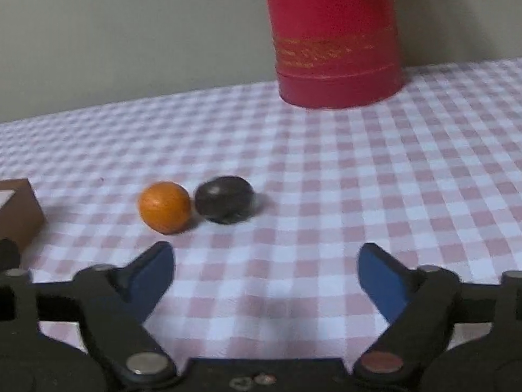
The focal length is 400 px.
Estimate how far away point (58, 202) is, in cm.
34.3
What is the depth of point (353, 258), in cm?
22.8
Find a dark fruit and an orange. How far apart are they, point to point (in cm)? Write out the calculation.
Dark fruit: at (226, 198), depth ≈ 26.0 cm
Orange: at (164, 203), depth ≈ 26.5 cm
Difference across the image ≈ 4.4 cm
Depth difference = 26.5 - 26.0 = 0.5 cm
Distance = √(difference across the image² + depth difference²) = √(4.4² + 0.5²) = 4.4 cm
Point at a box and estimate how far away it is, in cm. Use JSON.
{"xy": [1, 208], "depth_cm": 25.7}
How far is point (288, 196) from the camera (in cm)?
29.5
